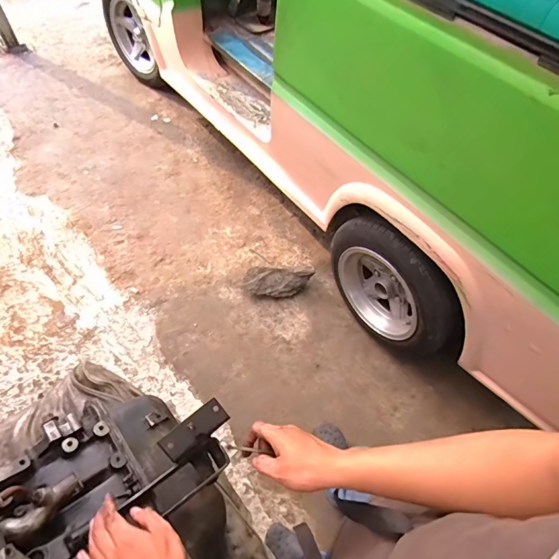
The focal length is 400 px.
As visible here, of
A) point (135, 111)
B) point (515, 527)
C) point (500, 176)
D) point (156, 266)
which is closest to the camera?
point (515, 527)

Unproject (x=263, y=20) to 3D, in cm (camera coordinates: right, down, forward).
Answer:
(-6.8, -113.5, 174.4)

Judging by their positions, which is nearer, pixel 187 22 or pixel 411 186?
pixel 411 186

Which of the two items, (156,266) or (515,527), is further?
(156,266)

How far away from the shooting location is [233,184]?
72.38 inches

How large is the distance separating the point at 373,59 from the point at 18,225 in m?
1.548

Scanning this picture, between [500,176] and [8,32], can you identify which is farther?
[8,32]

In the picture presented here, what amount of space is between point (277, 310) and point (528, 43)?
3.656ft

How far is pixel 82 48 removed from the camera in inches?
91.99

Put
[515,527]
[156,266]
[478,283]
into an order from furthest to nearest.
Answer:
[156,266] → [478,283] → [515,527]

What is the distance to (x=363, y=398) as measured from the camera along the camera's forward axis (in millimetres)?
1409

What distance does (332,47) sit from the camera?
3.453 ft

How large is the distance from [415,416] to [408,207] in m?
0.735

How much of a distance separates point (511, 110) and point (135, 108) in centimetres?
186.9

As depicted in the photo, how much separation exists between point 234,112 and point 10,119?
120.9cm

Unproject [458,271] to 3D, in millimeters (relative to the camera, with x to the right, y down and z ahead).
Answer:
(454, -21, 1009)

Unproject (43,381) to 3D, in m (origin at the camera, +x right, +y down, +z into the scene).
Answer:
(-0.831, 0.360, 1.406)

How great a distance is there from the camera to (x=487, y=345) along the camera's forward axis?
107.6 cm

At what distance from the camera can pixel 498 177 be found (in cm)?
83.7

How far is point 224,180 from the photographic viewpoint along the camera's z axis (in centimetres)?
185.3

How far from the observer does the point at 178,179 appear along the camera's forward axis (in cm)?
184.7

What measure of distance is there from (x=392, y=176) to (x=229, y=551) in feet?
3.024

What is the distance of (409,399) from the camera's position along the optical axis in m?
1.407
